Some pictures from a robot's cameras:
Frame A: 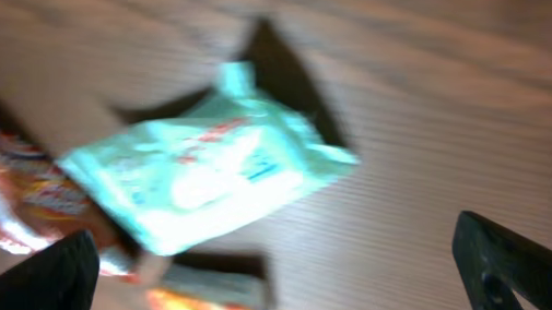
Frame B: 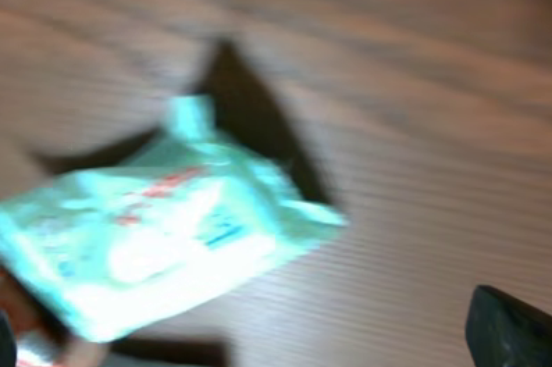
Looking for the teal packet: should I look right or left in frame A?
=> left
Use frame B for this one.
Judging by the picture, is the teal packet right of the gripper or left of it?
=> left
